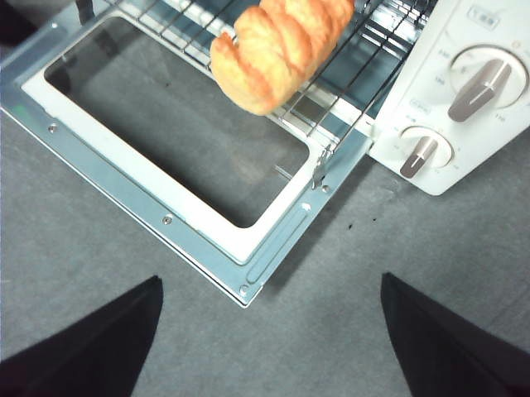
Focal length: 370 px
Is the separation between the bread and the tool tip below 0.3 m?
yes
